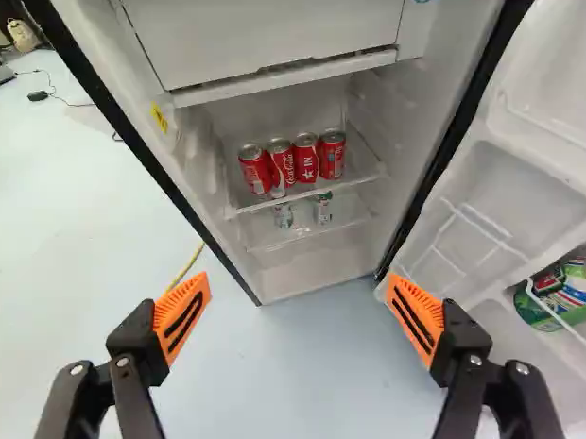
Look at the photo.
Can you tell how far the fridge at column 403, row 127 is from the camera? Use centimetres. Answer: That's 44.7 centimetres.
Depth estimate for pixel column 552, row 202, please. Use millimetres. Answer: Approximately 229 millimetres.
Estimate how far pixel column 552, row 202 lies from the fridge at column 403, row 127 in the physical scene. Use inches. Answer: Approximately 11.0 inches.
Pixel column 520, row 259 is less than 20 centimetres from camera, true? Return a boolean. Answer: false
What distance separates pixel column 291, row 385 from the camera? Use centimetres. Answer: Approximately 61.1 centimetres.
